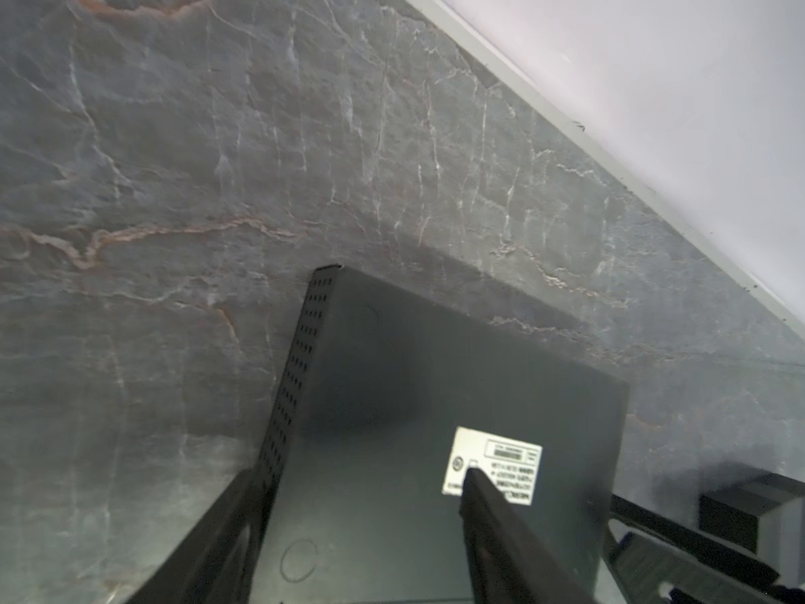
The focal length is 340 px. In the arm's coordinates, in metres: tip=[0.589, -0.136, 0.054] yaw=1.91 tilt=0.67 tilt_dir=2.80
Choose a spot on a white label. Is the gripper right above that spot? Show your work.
White label: at (506, 458)
Where the gripper would land: (340, 480)
Offset right in the image ~ 0.070 m
Offset up in the image ~ -0.006 m (measured parallel to the ground, though from here the point appears above the landing spot)
Image right, in the arm's axes = (cos(yaw), sin(yaw)) = (cos(1.91), sin(1.91)) = (-0.333, 0.943)
Image up, in the arm's axes = (-sin(yaw), cos(yaw)) = (-0.943, -0.333)
Move = offset right * image right + offset up * image up = 0.070 * (-0.333, 0.943) + (-0.006) * (-0.943, -0.333) = (-0.018, 0.068) m
New position = tip + move = (0.589, -0.136) + (-0.018, 0.068) = (0.571, -0.068) m
Distance to move = sqrt((-0.018)**2 + 0.068**2) = 0.070 m
Lined up (within 0.02 m)? 0.070 >= 0.02, so no
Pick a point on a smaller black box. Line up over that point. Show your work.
Smaller black box: at (750, 504)
Where the gripper would land: (340, 480)
Offset right in the image ~ 0.308 m
Offset up in the image ~ -0.079 m
Image right, in the arm's axes = (cos(yaw), sin(yaw)) = (cos(1.91), sin(1.91)) = (-0.333, 0.943)
Image up, in the arm's axes = (-sin(yaw), cos(yaw)) = (-0.943, -0.333)
Move = offset right * image right + offset up * image up = 0.308 * (-0.333, 0.943) + (-0.079) * (-0.943, -0.333) = (-0.028, 0.317) m
New position = tip + move = (0.589, -0.136) + (-0.028, 0.317) = (0.561, 0.181) m
Distance to move = sqrt((-0.028)**2 + 0.317**2) = 0.318 m
Already lined up (within 0.02 m)? 0.318 >= 0.02, so no
